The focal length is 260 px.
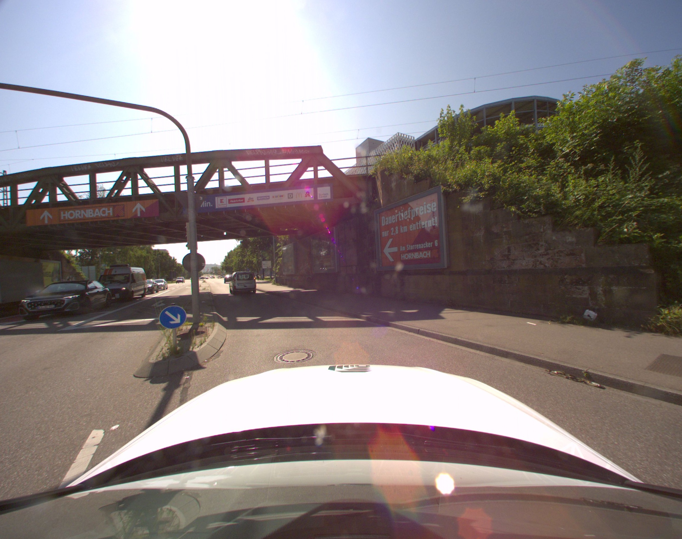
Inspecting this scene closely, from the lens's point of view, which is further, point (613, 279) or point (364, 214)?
point (364, 214)

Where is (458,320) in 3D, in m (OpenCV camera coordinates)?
(3.03, 1.40, 6.84)

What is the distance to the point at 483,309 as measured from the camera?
7.84 metres

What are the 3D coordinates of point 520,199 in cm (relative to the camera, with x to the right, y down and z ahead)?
(496, -191, 724)

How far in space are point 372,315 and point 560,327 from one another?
476 cm

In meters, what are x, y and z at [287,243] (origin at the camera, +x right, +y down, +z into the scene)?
(-5.87, -2.50, 25.93)

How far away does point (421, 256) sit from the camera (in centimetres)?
976

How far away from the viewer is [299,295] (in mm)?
17077

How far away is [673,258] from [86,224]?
25.0 m

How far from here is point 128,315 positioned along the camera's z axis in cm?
1219

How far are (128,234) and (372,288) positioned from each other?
18221 mm

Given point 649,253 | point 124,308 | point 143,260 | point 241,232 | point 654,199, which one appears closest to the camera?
point 649,253

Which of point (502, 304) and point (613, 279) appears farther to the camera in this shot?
point (502, 304)

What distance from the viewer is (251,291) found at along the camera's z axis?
19737 millimetres

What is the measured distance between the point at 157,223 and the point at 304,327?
13.8 meters

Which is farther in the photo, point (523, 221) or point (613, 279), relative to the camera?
point (523, 221)

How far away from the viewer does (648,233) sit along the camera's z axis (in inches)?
217

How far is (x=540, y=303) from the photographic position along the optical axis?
649 cm

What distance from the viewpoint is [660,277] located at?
197 inches

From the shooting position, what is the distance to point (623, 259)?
5234mm

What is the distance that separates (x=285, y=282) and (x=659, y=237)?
25.4m

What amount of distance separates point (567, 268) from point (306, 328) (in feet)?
22.2

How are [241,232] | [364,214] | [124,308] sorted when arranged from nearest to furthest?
[364,214] → [124,308] → [241,232]
